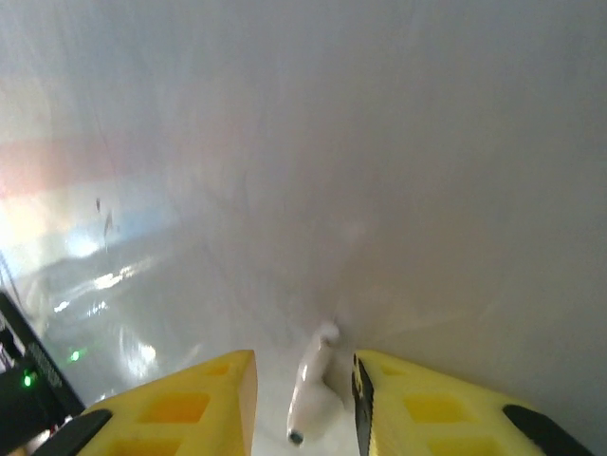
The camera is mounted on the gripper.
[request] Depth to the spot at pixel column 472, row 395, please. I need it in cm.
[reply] 6.7 cm.
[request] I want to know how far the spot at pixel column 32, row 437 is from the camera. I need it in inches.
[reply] 11.6 in.
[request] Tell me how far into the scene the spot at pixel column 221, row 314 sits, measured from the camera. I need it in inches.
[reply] 4.9 in.
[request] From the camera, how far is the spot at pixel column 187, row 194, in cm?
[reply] 11.5 cm.
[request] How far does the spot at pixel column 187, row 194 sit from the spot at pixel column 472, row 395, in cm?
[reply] 9.2 cm.
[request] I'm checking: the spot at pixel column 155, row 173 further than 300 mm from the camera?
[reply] No.
